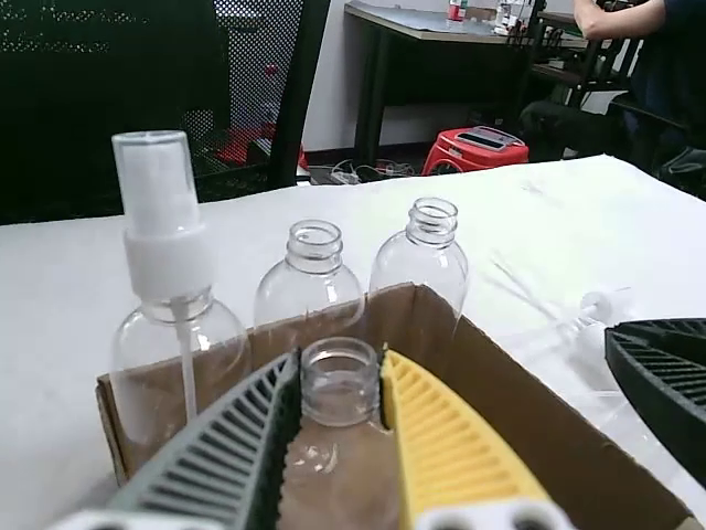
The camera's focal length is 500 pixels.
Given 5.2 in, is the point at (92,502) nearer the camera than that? nope
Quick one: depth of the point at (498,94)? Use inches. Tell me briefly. Maybe 82.5 in.
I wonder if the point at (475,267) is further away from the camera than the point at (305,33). nope
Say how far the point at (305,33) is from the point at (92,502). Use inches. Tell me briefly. About 17.7 in apart.
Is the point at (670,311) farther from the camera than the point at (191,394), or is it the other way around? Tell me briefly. The point at (670,311), I'd say.
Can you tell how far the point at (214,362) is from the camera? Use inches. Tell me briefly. Depth: 5.9 in.
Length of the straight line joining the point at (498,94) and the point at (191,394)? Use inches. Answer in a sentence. That's roughly 86.2 in.
